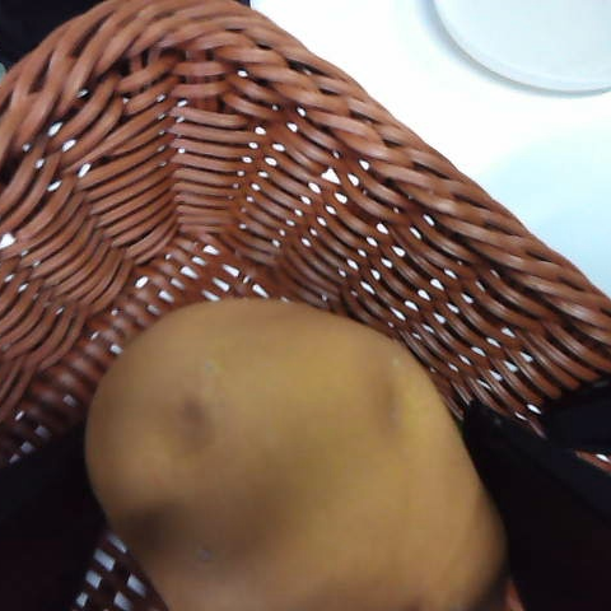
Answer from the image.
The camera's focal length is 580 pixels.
- does the smooth tan potato near (292, 463) fall within 3.6 cm of gripper tips
a. No
b. Yes
- a.
